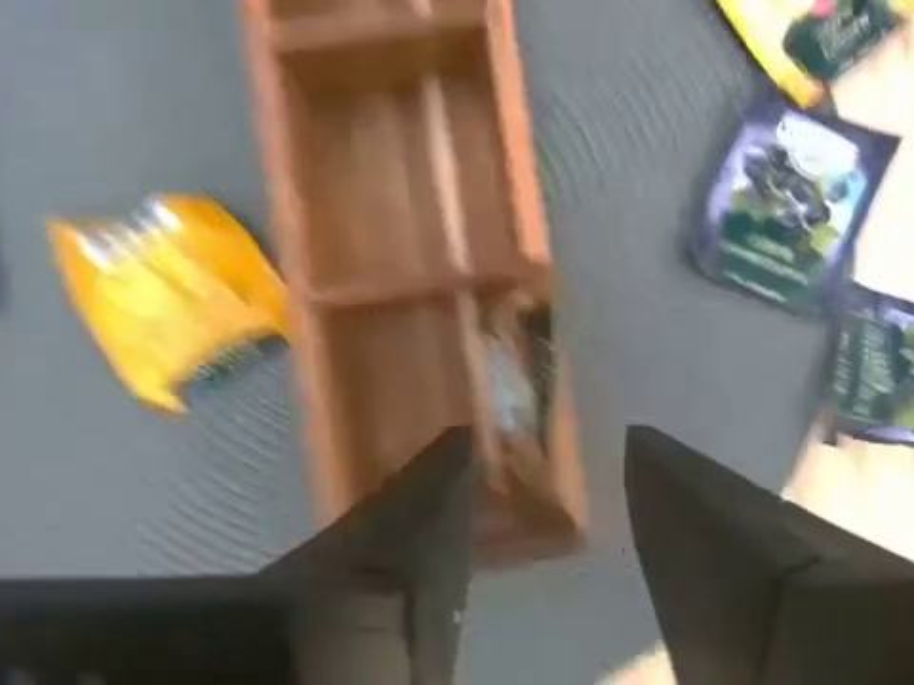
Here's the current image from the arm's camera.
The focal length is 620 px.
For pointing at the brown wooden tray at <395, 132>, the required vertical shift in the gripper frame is up.
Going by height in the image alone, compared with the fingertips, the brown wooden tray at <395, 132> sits higher.
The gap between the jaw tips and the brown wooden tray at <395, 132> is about 15.4cm.
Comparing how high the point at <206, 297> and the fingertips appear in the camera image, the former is higher.
